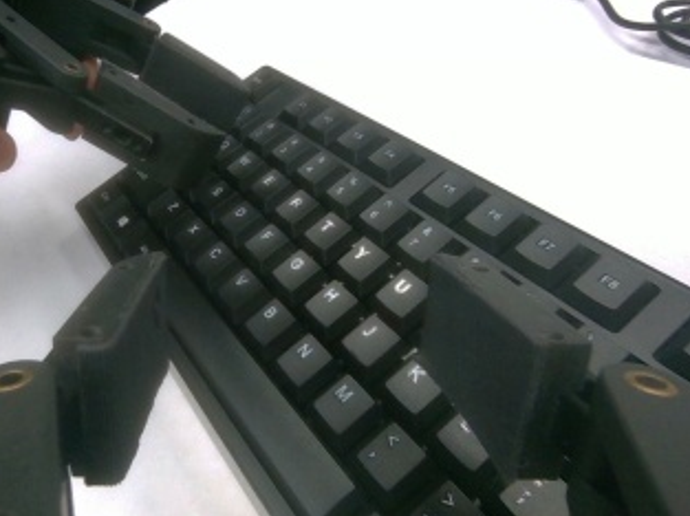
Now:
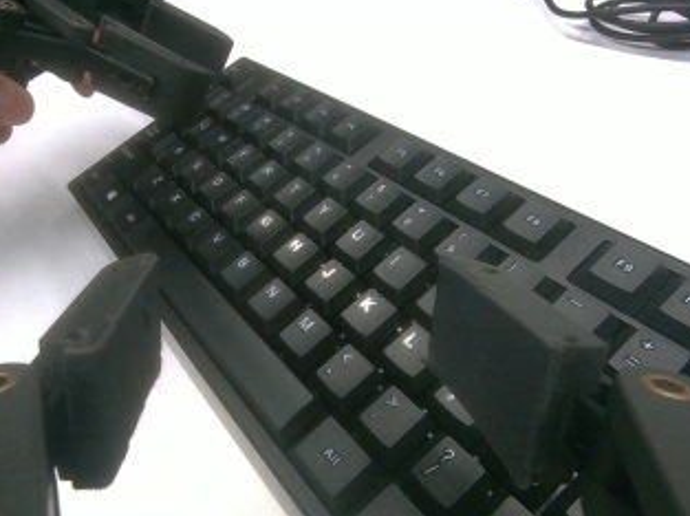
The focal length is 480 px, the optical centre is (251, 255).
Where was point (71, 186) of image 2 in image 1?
[80, 206]
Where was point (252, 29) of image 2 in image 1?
[273, 31]
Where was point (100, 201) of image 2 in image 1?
[110, 227]
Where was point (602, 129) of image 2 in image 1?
[678, 162]
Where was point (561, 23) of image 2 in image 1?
[622, 33]
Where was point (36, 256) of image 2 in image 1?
[41, 283]
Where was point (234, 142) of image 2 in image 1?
[258, 166]
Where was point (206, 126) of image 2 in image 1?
[226, 146]
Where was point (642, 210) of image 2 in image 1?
out of view
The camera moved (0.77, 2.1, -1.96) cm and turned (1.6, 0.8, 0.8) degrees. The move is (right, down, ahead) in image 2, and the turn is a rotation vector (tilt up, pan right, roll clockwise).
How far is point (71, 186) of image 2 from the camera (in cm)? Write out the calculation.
Match in image 1: (80, 206)
Lens distortion: small
With the camera's turn undone = (80, 206) rotated by (-1.6, -0.8, -0.8) degrees = (72, 222)
Parallax in y = 222 − 186 = 36 px
Pixels from centre = 222 − 255 = -33 px
Depth = (focal length × move down − pixels from centre × move ahead) ÷ parallax = (480 × 2.1 − (-33) × (-1.96)) ÷ 36 = (1008 − 64.68) ÷ 36 = 943.32 ÷ 36 = 26.2 cm
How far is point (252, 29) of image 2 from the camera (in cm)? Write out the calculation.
Match in image 1: (273, 31)
Lens distortion: small
With the camera's turn undone = (273, 31) rotated by (-1.6, -0.8, -0.8) degrees = (263, 47)
Parallax in y = 47 − 29 = 18 px
Pixels from centre = 47 − 255 = -208 px
Depth = (focal length × move down − pixels from centre × move ahead) ÷ parallax = (480 × 2.1 − (-208) × (-1.96)) ÷ 18 = (1008 − 407.68) ÷ 18 = 600.32 ÷ 18 = 33.4 cm
